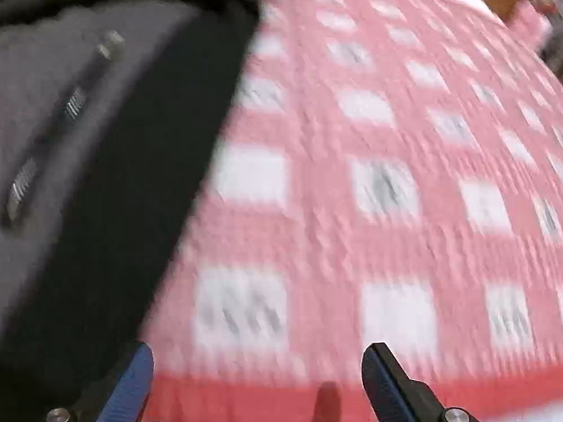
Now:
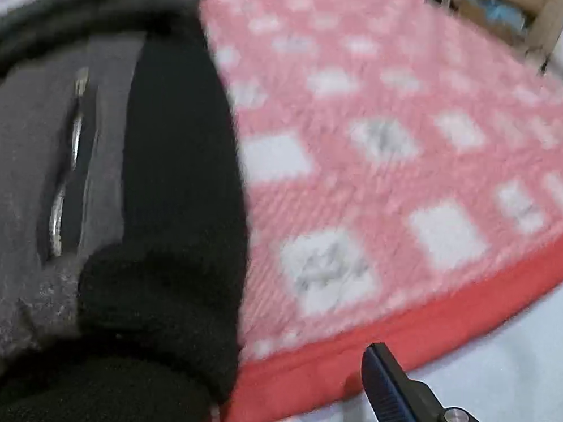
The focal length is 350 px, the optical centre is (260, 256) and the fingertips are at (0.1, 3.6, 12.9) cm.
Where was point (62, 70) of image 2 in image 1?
[101, 27]
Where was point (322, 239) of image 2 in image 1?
[253, 277]
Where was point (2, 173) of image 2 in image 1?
[5, 119]
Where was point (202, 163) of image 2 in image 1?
[166, 162]
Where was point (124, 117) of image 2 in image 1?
[119, 98]
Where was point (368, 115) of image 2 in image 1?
[386, 156]
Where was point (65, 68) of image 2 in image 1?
[104, 26]
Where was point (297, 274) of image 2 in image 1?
[210, 303]
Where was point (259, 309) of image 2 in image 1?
[162, 322]
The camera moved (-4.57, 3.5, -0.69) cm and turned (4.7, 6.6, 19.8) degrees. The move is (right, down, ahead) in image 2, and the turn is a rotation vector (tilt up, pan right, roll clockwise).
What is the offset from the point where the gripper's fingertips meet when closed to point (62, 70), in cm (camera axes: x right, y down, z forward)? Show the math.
Same point in image 1: (101, 27)
Lens distortion: too large to triangulate
Depth ~ 21.1 cm
Right of the camera ~ -15.4 cm
Down from the camera ~ -14.4 cm
From the fingertips = (right, down, depth) - fingertips = (-15.4, -14.4, 21.1) - (0.1, 3.6, 12.9) = (-15.5, -18.0, 8.2) cm
If I closed now, would that point be between the fingertips? no
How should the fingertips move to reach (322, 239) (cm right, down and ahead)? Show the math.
Same point in image 1: (253, 277)
Lens distortion: small
Without the rotation = (253, 277) rotated by (-4.7, -6.6, -19.8) degrees = (226, 314)
Disparity in x = 226 - 322 = -96 px
Pixels from centre = 226 - 260 = -34 px
Depth = (focal length * move right - pixels from centre * move ahead) / disparity = (350 * (-4.57) - (-34) * (-0.69)) / (-96) = (-1599.5 - 23.46) / (-96) = -1622.96 / (-96) = 16.9 cm
Right of the camera = (x - centre x) * depth / focal length = (322 - 260) * 16.9 / 350 = 3.0 cm
Down from the camera = (y - centre y) * depth / focal length = (239 - 256) * 16.9 / 350 = -0.8 cm
From the fingertips = (right, down, depth) - fingertips = (3.0, -0.8, 16.9) - (0.1, 3.6, 12.9) = (2.9, -4.4, 4.0) cm
If I closed now, would that point be between the fingertips? no
